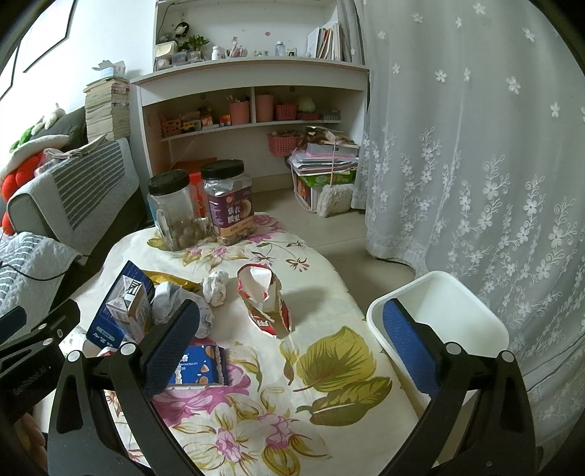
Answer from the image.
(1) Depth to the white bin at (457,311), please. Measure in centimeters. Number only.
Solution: 34.4
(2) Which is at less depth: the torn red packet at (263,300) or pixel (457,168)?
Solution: torn red packet at (263,300)
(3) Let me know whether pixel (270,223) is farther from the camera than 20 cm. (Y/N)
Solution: Y
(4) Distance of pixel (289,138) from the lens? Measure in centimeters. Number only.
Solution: 108.7
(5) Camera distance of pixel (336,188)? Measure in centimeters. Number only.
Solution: 101.7
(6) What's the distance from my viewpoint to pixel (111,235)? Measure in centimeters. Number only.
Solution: 68.8
